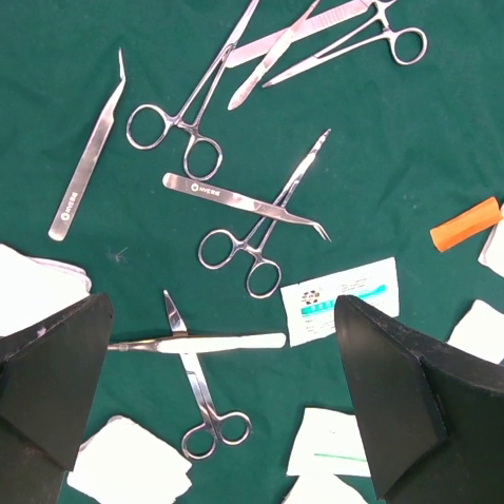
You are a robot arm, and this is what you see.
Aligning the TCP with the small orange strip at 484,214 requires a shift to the right.
